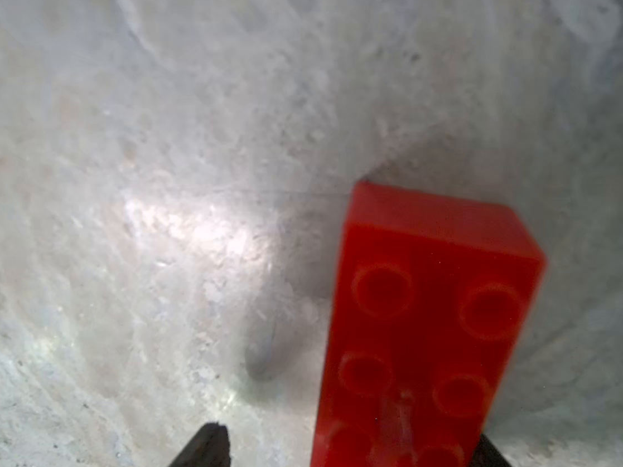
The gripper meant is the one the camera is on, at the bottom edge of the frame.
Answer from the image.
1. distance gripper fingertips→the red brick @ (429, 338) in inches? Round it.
2 inches.
